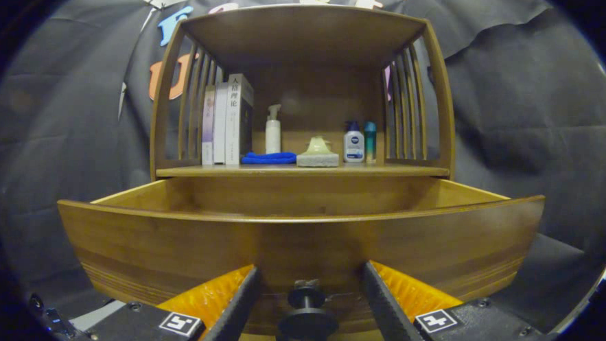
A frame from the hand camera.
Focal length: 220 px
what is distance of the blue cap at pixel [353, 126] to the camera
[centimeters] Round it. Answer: ~65 centimeters
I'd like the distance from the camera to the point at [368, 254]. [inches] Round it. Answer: ~5 inches
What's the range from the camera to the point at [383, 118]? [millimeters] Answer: ~676 millimeters
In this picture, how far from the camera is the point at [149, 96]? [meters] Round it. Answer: ~0.91 meters
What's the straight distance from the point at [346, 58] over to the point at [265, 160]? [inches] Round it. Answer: ~17 inches
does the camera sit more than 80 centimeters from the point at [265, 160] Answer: no
